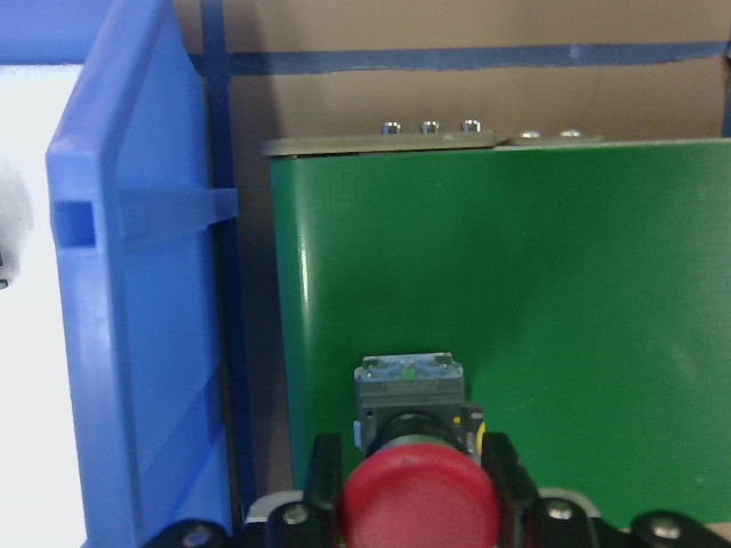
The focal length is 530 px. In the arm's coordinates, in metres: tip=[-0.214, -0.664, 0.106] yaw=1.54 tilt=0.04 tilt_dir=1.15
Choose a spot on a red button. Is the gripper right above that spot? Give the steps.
Red button: at (419, 496)
Going straight down, the gripper lands at: (409, 465)
Offset right in the image ≈ -0.001 m
Offset up in the image ≈ 0.010 m (measured in the arm's xy plane; from this camera angle, the point appears below the landing spot)
Image right, in the arm's axes = (cos(yaw), sin(yaw)) = (cos(1.54), sin(1.54)) = (0.031, 1.000)
Image up, in the arm's axes = (-sin(yaw), cos(yaw)) = (-1.000, 0.031)
Move = offset right × image right + offset up × image up = -0.001 × (0.031, 1.000) + 0.010 × (-1.000, 0.031) = (-0.010, -0.001) m
New position = tip + move = (-0.214, -0.664) + (-0.010, -0.001) = (-0.224, -0.665) m
Distance to move = √((-0.010)² + (-0.001)²) = 0.010 m
Lined up (within 0.02 m)? 0.010 < 0.02, so yes
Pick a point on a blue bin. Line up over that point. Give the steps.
Blue bin: at (135, 208)
Going straight down, the gripper lands at: (409, 465)
Offset right in the image ≈ -0.071 m
Offset up in the image ≈ 0.079 m
Image right, in the arm's axes = (cos(yaw), sin(yaw)) = (cos(1.54), sin(1.54)) = (0.031, 1.000)
Image up, in the arm's axes = (-sin(yaw), cos(yaw)) = (-1.000, 0.031)
Move = offset right × image right + offset up × image up = -0.071 × (0.031, 1.000) + 0.079 × (-1.000, 0.031) = (-0.081, -0.069) m
New position = tip + move = (-0.214, -0.664) + (-0.081, -0.069) = (-0.295, -0.733) m
Distance to move = √((-0.081)² + (-0.069)²) = 0.106 m
Lined up before moving (within 0.02 m)? 0.106 ≥ 0.02, so no
